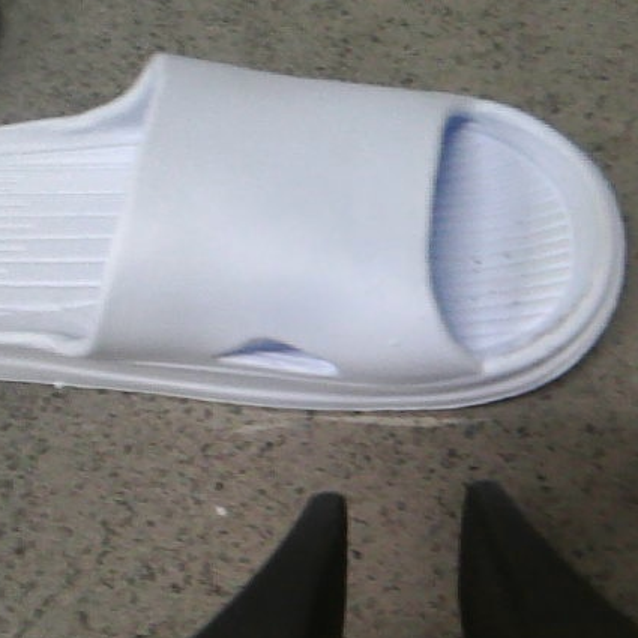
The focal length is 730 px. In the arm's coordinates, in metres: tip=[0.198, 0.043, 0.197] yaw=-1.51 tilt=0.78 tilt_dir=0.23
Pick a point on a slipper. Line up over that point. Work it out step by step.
Slipper: pixel (225, 234)
Spot straight below the gripper: (464, 586)
Error right in the picture ≈ -0.046 m
Error up in the picture ≈ 0.078 m
Picture right, in the arm's axes = (cos(yaw), sin(yaw)) = (cos(-1.51), sin(-1.51)) = (0.061, -0.998)
Picture up, in the arm's axes = (-sin(yaw), cos(yaw)) = (0.998, 0.061)
Move = error right × picture right + error up × picture up = -0.046 × (0.061, -0.998) + 0.078 × (0.998, 0.061) = (0.075, 0.051) m
Target = tip + move = (0.198, 0.043) + (0.075, 0.051) = (0.273, 0.094) m
Length of the move = √(0.075² + 0.051²) = 0.091 m
Lined up before the move (within 0.02 m)? 0.091 ≥ 0.02, so no
